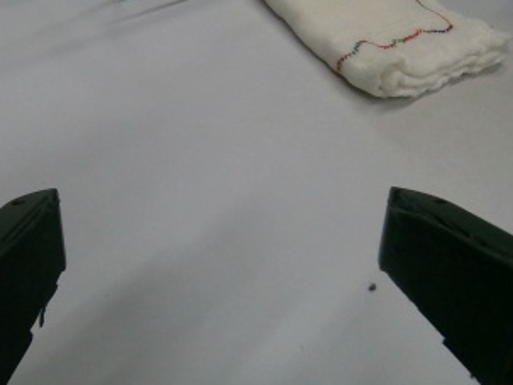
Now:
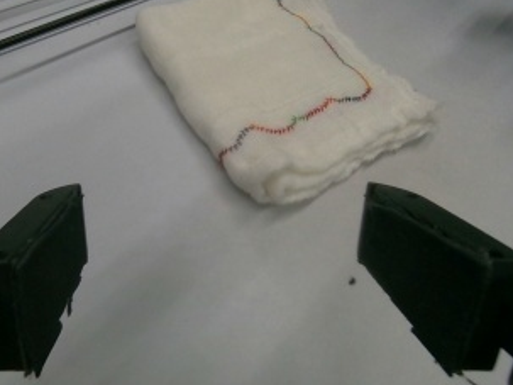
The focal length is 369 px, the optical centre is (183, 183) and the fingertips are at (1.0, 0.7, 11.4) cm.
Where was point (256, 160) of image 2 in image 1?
[372, 60]
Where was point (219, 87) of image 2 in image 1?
[331, 16]
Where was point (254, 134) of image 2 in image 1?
[367, 45]
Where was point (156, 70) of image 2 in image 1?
[274, 9]
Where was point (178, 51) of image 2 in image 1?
out of view
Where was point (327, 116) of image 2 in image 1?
[420, 41]
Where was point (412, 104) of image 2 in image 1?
[490, 36]
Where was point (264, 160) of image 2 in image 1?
[380, 59]
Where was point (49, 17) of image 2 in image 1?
out of view
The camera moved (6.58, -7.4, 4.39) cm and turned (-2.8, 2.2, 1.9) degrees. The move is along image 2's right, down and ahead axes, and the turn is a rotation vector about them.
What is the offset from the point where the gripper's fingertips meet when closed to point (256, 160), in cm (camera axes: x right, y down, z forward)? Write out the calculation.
Match in image 1: (372, 60)
Lens distortion: small
Corrected for the turn = (372, 60) rotated by (2.8, -2.2, -1.9) degrees = (353, 36)
Shift in y = 36 - 160 = -124 px
Pixels from centre = 36 - 183 = -147 px
Depth = (focal length * move down - pixels from centre * move ahead) / shift = (369 * (-7.4) - (-147) * 4.39) / (-124) = (-2730.6 - (-645.33)) / (-124) = -2085.27 / (-124) = 16.8 cm
Right of the camera = (x - centre x) * depth / focal length = (256 - 183) * 16.8 / 369 = 3.3 cm
Down from the camera = (y - centre y) * depth / focal length = (160 - 183) * 16.8 / 369 = -1.0 cm
Offset = (right, down, depth) - fingertips = (3.3, -1.0, 16.8) - (1.0, 0.7, 11.4) = (2.3, -1.7, 5.4) cm
If I closed now, would that point be between the fingertips? no
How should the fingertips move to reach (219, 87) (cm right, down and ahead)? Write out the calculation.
Match in image 1: (331, 16)
Lens distortion: small
Corrected for the turn = (331, 16) rotated by (2.8, -2.2, -1.9) degrees = (312, -8)
Shift in y = -8 - 87 = -95 px
Pixels from centre = -8 - 183 = -191 px
Depth = (focal length * move down - pixels from centre * move ahead) / shift = (369 * (-7.4) - (-191) * 4.39) / (-95) = (-2730.6 - (-838.49)) / (-95) = -1892.11 / (-95) = 19.9 cm
Right of the camera = (x - centre x) * depth / focal length = (219 - 183) * 19.9 / 369 = 1.9 cm
Down from the camera = (y - centre y) * depth / focal length = (87 - 183) * 19.9 / 369 = -5.2 cm
Offset = (right, down, depth) - fingertips = (1.9, -5.2, 19.9) - (1.0, 0.7, 11.4) = (0.9, -5.9, 8.5) cm
If I closed now, would that point be between the fingertips? no
